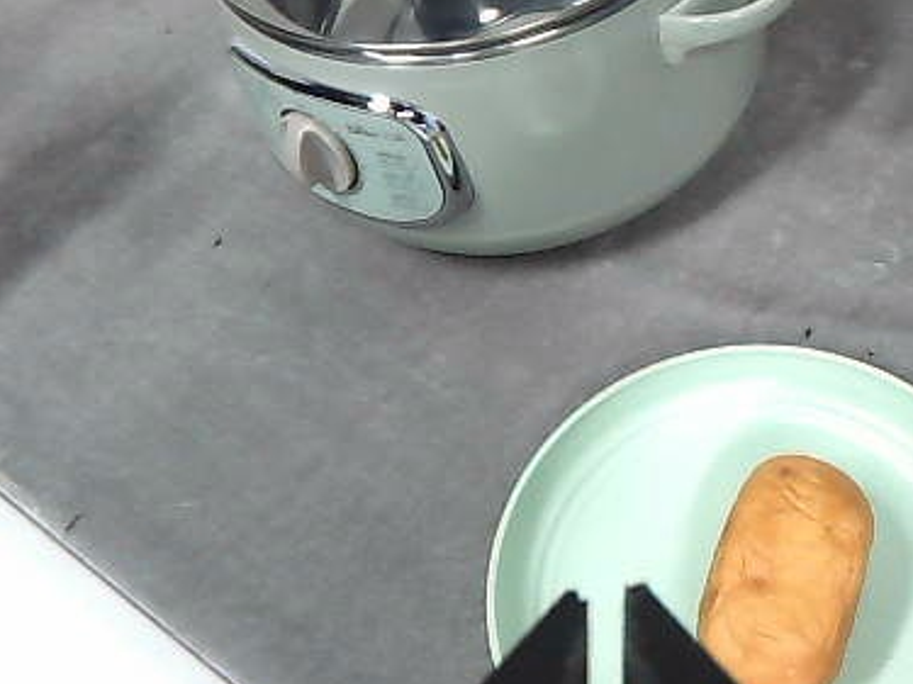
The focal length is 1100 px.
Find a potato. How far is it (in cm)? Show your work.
Pixel: (790, 575)
Edges: (715, 558), (857, 599)
Size in the image = √((857 - 715)² + (599 - 558)²) = 148 px
True size ≈ 4.9 cm
Depth = focal length · true size / size in the image = 1100 · 4.9 / 148 = 36.4 cm
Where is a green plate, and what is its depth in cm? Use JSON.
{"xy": [607, 512], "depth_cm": 44.0}
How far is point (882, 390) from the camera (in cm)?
43.4
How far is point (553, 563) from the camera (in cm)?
43.0
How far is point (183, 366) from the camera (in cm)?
51.8
